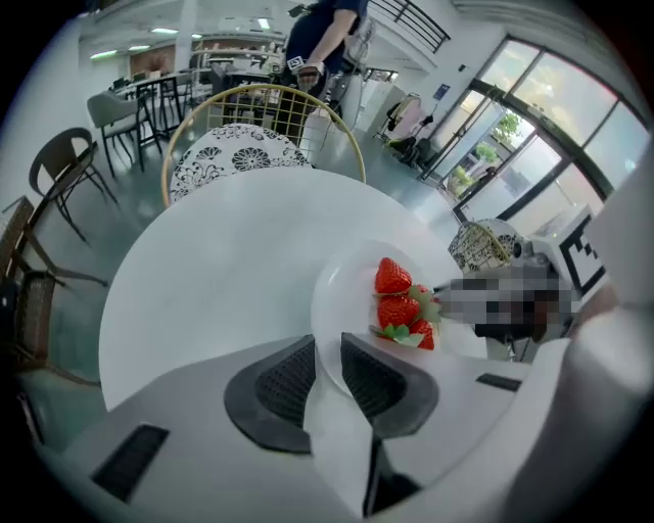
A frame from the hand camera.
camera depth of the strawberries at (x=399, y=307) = 140 mm
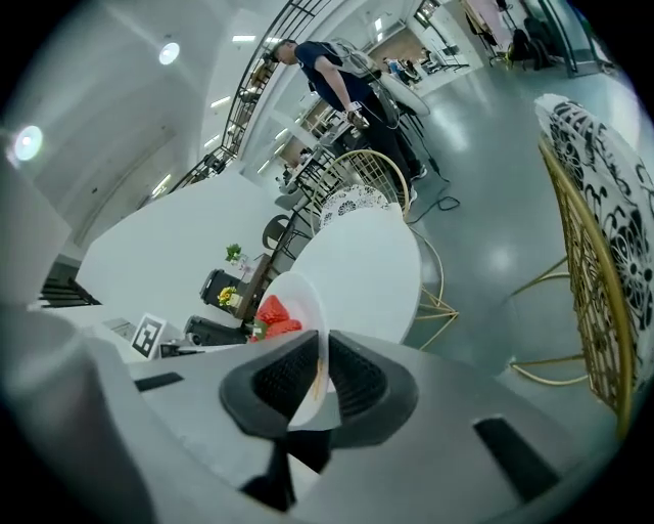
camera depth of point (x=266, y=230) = 2207 mm
